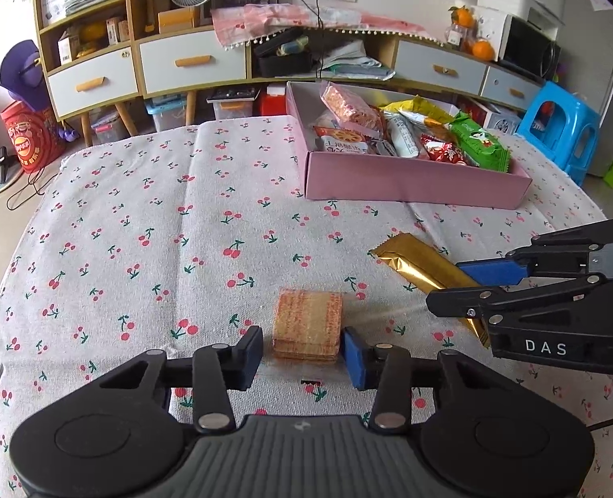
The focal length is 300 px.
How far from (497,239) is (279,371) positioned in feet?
0.745

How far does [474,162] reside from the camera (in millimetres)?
289

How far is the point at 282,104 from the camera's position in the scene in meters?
0.993

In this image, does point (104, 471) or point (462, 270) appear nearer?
point (104, 471)

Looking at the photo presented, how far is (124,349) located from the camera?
0.147 metres

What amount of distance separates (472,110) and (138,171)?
153.7cm

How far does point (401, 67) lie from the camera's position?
0.953 m

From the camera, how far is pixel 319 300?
0.490 feet

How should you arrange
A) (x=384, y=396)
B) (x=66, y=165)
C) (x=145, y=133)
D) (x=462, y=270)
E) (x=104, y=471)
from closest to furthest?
(x=104, y=471)
(x=384, y=396)
(x=462, y=270)
(x=66, y=165)
(x=145, y=133)

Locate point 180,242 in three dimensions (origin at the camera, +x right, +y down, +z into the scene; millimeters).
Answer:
(-94, -6, 210)

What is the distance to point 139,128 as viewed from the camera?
990 millimetres

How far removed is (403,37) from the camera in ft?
2.809

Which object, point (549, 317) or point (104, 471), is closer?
point (104, 471)

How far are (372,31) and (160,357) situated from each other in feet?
3.713

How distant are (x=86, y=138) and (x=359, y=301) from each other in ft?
4.092

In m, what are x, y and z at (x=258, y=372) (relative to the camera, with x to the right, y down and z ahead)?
(-0.026, 0.066, 0.148)

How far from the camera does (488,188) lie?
25.2cm
